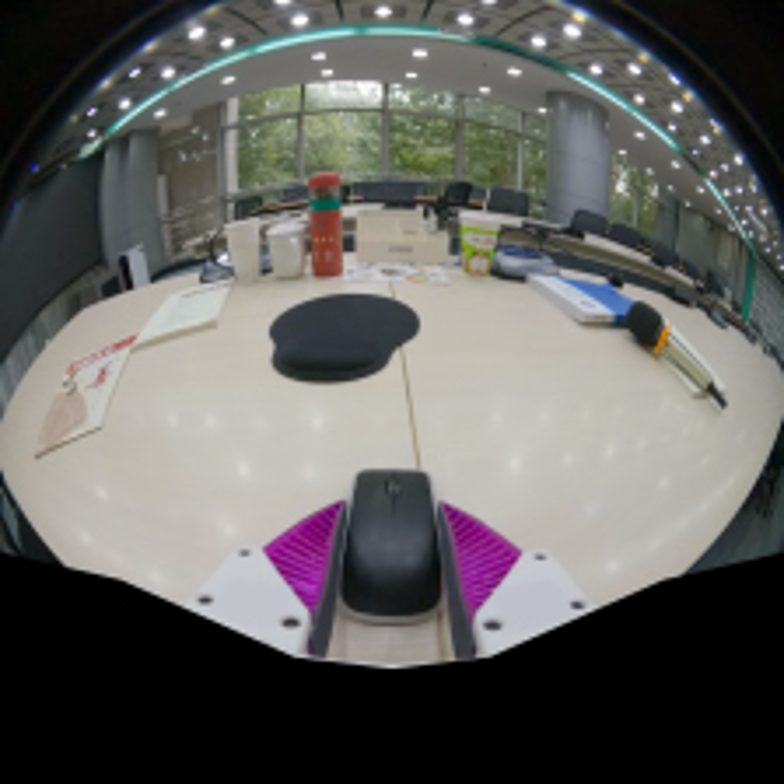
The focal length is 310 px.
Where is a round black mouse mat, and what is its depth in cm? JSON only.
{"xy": [344, 334], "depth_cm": 38.3}
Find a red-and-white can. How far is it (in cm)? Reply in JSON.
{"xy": [327, 239], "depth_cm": 54.0}
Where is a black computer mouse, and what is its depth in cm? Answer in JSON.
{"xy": [390, 533], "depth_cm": 13.4}
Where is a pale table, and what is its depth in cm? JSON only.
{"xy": [526, 421], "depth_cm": 27.4}
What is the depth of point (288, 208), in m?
2.86
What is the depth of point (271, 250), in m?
0.54
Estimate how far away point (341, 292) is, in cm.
52.6
